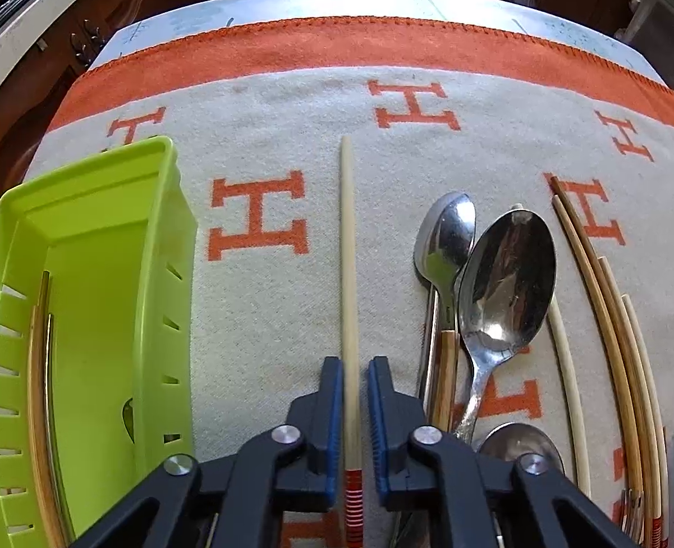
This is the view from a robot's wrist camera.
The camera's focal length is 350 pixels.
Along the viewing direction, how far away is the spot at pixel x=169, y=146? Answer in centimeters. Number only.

11.3

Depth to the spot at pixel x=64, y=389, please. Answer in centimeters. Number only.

12.2

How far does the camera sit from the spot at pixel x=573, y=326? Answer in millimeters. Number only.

131

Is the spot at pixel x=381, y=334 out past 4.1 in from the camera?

Yep.

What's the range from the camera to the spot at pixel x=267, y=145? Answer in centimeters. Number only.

16.9

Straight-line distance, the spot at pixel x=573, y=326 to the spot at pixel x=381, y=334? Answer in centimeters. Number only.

9.1

